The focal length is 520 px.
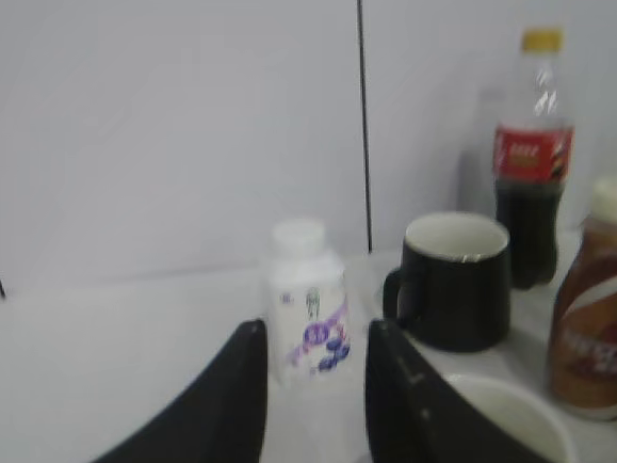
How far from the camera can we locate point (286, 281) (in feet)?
1.192

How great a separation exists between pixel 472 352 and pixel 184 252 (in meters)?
0.306

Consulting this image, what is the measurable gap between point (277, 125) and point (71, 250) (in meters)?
0.250

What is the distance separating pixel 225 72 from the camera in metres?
0.495

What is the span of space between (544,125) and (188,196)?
339 mm

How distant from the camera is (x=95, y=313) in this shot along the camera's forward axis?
514 mm

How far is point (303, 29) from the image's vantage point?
0.489 meters

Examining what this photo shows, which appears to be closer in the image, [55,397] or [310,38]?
[55,397]

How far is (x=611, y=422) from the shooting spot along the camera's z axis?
351 millimetres

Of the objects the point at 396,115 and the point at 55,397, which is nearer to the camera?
the point at 55,397

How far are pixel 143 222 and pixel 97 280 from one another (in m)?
0.084

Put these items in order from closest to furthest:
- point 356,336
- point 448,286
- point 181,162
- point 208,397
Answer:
point 208,397 < point 448,286 < point 356,336 < point 181,162

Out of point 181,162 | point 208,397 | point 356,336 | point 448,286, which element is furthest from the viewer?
point 181,162

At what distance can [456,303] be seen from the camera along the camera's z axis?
1.333 feet

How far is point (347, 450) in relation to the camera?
344 millimetres

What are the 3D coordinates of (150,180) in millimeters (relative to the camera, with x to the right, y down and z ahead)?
(-159, -51, 527)

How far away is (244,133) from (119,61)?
131 mm

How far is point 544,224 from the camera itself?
474 millimetres

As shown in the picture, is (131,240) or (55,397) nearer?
(55,397)

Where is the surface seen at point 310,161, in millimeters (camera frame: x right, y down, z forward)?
(2, -72, 539)

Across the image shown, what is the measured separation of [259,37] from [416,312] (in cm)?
28.6

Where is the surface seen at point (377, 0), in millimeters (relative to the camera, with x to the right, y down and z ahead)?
(65, -216, 487)

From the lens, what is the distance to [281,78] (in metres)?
0.503
